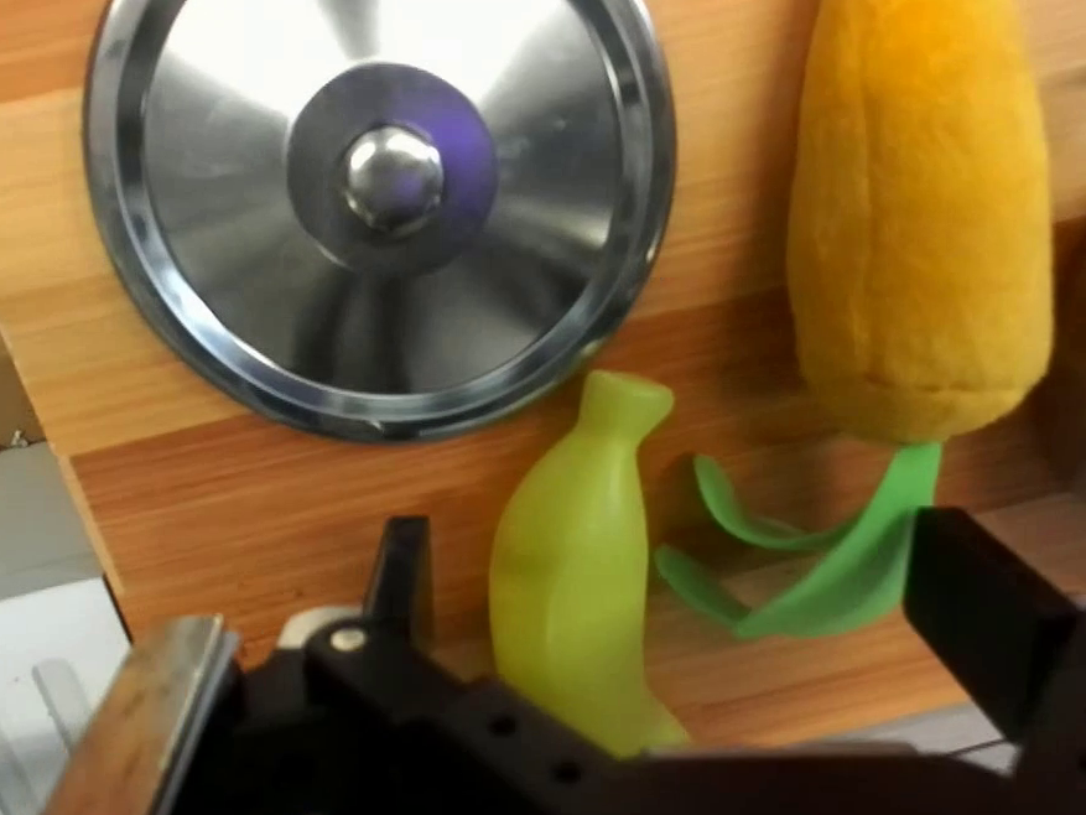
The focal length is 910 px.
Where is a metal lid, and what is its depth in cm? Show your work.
Position in the image: (380, 165)
Endpoints: (97, 219), (665, 219)
Span in the image = 665 − 97 = 568 px
True span ≈ 10.0 cm
Depth = focal length × true span ÷ span in the image = 910 × 10.0 ÷ 568 = 16.0 cm
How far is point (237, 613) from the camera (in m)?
0.19
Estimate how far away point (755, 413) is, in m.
0.19
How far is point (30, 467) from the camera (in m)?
0.25
